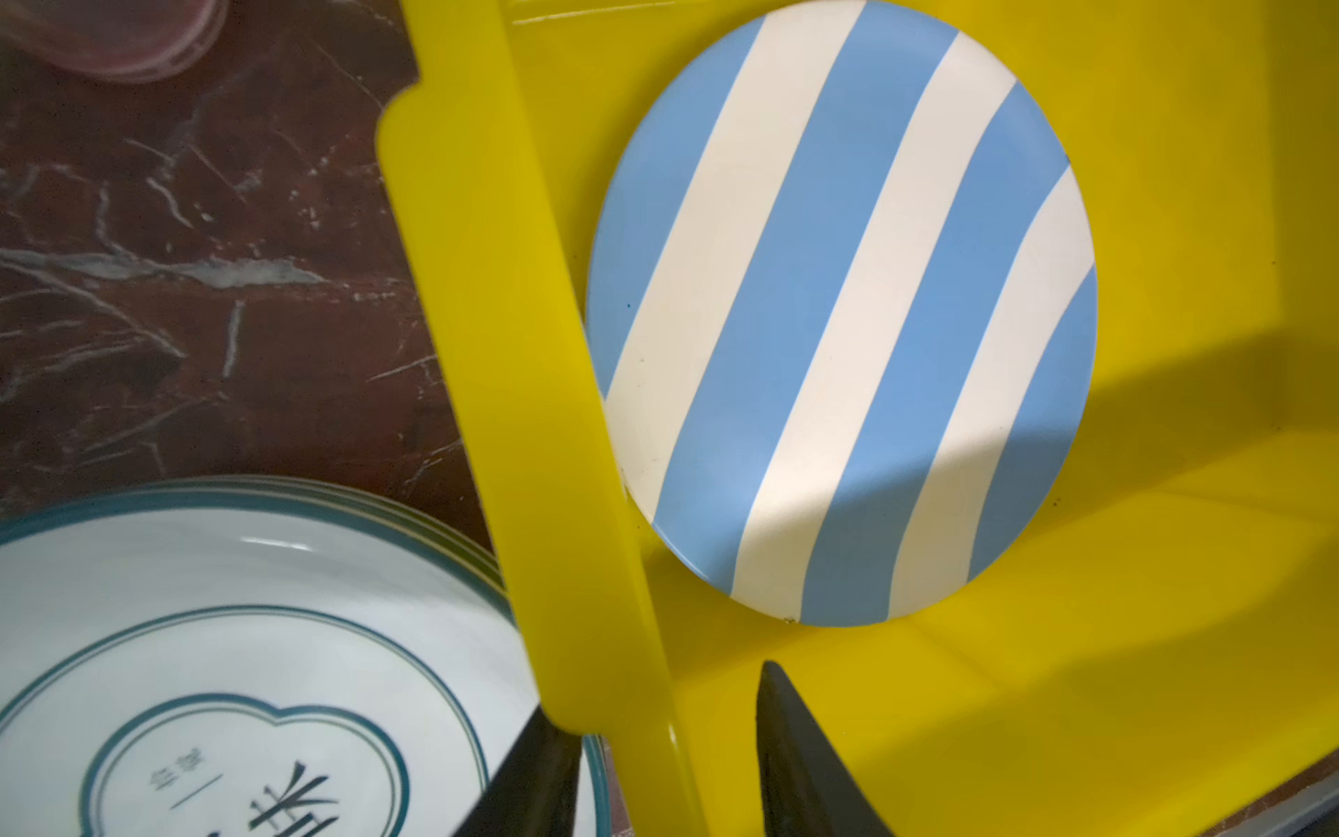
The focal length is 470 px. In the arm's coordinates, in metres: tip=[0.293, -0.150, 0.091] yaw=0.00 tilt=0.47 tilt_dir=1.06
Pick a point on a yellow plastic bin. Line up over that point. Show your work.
Yellow plastic bin: pixel (1113, 690)
Where the gripper would land: (665, 688)
Offset right in the picture ≈ 0.128 m
Offset up in the picture ≈ -0.023 m
Picture right, in the arm's axes = (cos(yaw), sin(yaw)) = (cos(0.00), sin(0.00)) = (1.000, 0.000)
Picture up, in the arm's axes = (-sin(yaw), cos(yaw)) = (0.000, 1.000)
Move = offset right × picture right + offset up × picture up = 0.128 × (1.000, 0.000) + (-0.023) × (0.000, 1.000) = (0.128, -0.023) m
New position = tip + move = (0.293, -0.150) + (0.128, -0.023) = (0.421, -0.173) m
Length of the move = √(0.128² + (-0.023)²) = 0.130 m
Already lined up (within 0.02 m)? 0.130 ≥ 0.02, so no
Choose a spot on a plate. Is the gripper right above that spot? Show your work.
Plate: pixel (267, 669)
Where the gripper would land: (665, 688)
Offset right in the picture ≈ -0.100 m
Offset up in the picture ≈ -0.017 m, after correcting for the viewing angle (in raw pixels, the point is above the landing spot)
Picture right, in the arm's axes = (cos(yaw), sin(yaw)) = (cos(0.00), sin(0.00)) = (1.000, 0.000)
Picture up, in the arm's axes = (-sin(yaw), cos(yaw)) = (0.000, 1.000)
Move = offset right × picture right + offset up × picture up = -0.100 × (1.000, 0.000) + (-0.017) × (0.000, 1.000) = (-0.100, -0.017) m
New position = tip + move = (0.293, -0.150) + (-0.100, -0.017) = (0.193, -0.167) m
Length of the move = √((-0.100)² + (-0.017)²) = 0.101 m
Lined up (within 0.02 m)? 0.101 ≥ 0.02, so no
